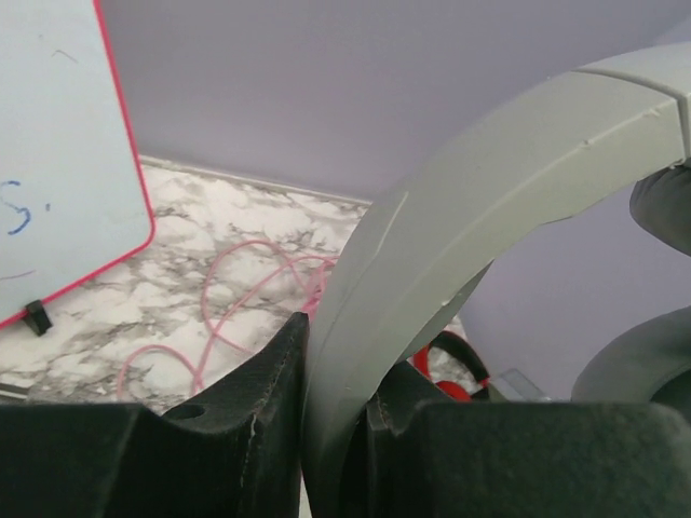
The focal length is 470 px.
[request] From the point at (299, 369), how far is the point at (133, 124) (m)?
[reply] Around 0.602 metres, point to point.
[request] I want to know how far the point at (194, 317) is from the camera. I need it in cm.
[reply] 58.5 centimetres from the camera.
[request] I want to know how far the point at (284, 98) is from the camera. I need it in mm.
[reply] About 632 millimetres from the camera.
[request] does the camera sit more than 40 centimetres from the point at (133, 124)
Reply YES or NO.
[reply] YES.
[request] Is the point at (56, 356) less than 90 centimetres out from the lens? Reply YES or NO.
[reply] YES.
